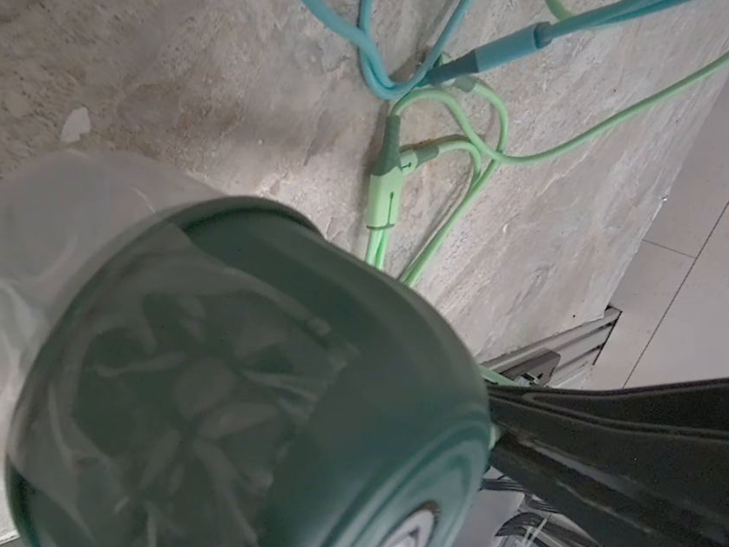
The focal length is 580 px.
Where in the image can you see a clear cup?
(28, 259)

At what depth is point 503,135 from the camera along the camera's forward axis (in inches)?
12.81

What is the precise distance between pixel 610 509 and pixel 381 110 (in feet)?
0.486

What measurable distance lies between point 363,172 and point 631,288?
627 millimetres

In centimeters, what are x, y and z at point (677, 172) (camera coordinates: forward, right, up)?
(68.3, 29.7, 8.9)

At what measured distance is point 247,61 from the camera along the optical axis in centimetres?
17.4

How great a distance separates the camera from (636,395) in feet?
0.586

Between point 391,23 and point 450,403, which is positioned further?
point 391,23

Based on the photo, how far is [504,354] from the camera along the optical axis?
515mm

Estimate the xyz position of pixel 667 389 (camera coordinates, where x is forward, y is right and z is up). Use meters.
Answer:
(0.182, 0.080, -0.031)

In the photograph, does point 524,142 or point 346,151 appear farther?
point 524,142

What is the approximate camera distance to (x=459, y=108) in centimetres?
28.1

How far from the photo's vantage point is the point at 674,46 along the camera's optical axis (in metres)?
0.494

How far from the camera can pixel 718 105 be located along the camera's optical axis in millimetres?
730

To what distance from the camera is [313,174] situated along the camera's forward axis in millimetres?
219

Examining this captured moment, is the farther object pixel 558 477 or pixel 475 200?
pixel 475 200
